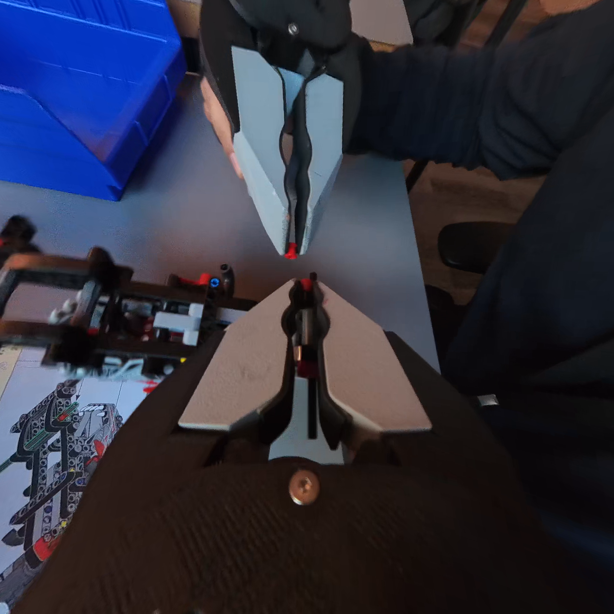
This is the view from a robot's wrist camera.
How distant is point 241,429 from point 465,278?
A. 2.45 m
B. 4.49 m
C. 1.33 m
C
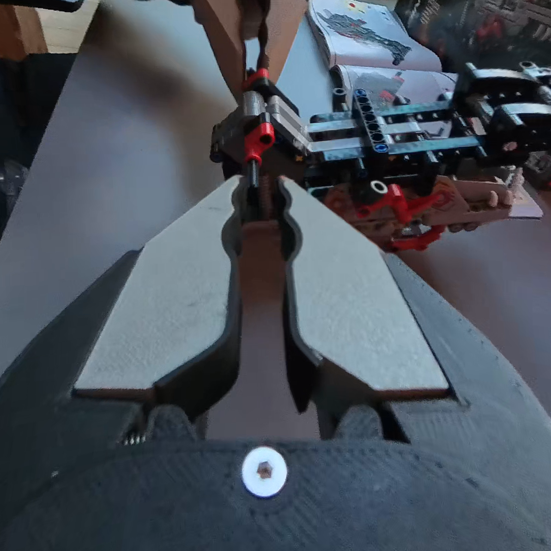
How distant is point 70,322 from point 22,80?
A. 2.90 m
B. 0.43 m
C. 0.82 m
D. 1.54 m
B
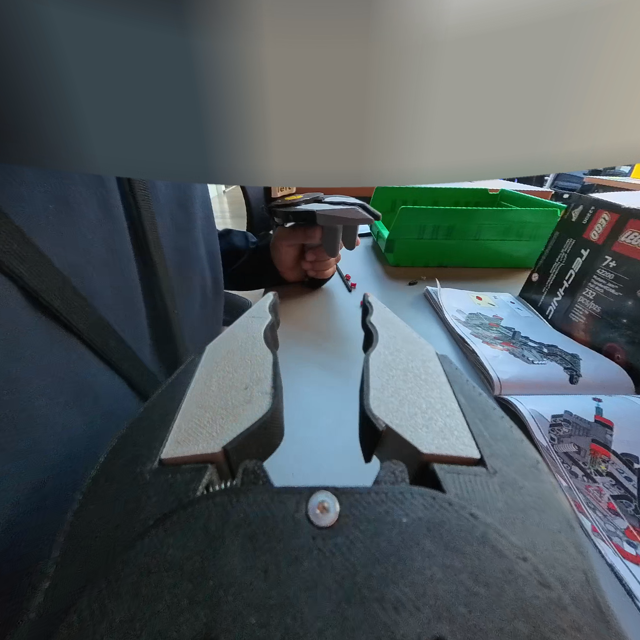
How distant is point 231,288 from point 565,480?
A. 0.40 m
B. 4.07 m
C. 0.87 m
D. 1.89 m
A
